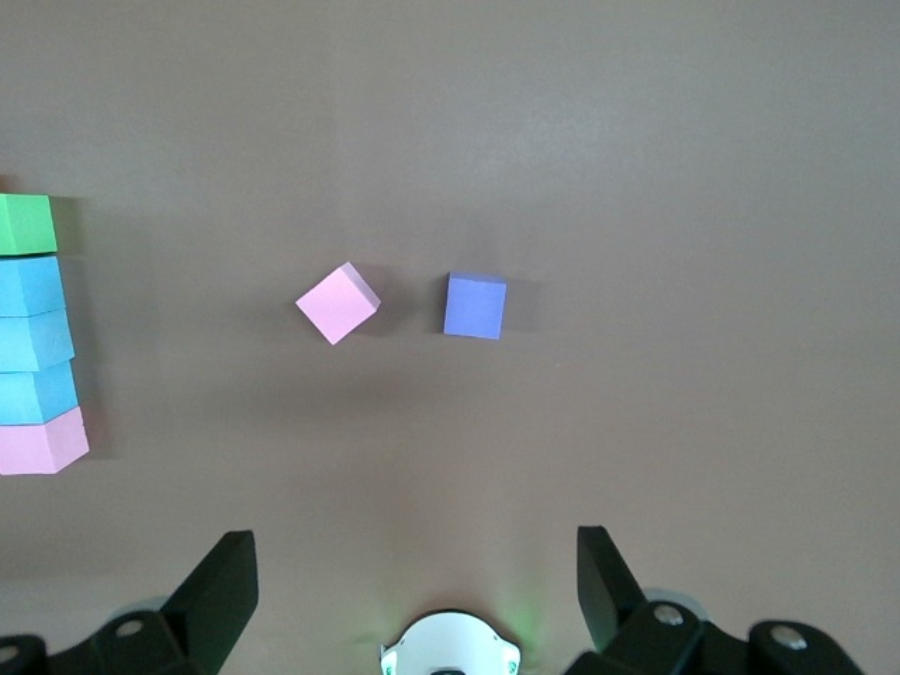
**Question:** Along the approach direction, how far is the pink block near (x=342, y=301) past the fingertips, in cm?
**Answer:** Roughly 41.0 cm.

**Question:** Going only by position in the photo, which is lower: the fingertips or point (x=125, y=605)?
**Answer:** Point (x=125, y=605) is lower in the photo.

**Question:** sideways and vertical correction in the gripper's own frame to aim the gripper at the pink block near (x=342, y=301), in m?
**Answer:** The sideways and vertical offset from the gripper's axis to the pink block near (x=342, y=301) is 0.100 m to the left and 0.052 m up.

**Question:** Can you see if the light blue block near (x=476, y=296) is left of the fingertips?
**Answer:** Nope.

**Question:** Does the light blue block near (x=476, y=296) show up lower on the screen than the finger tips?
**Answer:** Nope.

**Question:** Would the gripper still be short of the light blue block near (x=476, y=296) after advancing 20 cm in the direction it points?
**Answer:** Yep.

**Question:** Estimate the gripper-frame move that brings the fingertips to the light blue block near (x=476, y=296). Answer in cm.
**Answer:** Shift 3.8 cm to the right, 5.8 cm up and 41.3 cm forward.

